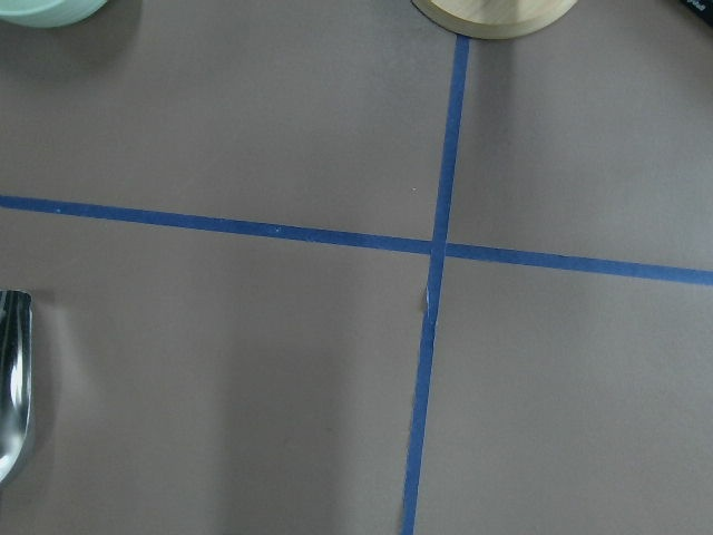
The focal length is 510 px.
Let me know the depth of the spot at pixel (234,80).
Answer: About 38.6 centimetres
Estimate the distance from the camera to the spot at pixel (173,485).
Answer: About 37.5 centimetres
What's the depth to the spot at pixel (156,332)?
Answer: About 38.1 centimetres
Give me the depth of the spot at pixel (316,289).
Answer: About 37.5 centimetres
Find out if the spot at pixel (466,112) is farther than 53 centimetres from the camera
Write 1 for yes and 0 for no.
Answer: 0
Does the spot at pixel (290,225) fall at a range of less than 20 centimetres from the camera? Write 1 for yes and 0 for no.
Answer: 0
Please report the distance between the lens and the spot at pixel (65,342).
Answer: About 38.5 centimetres
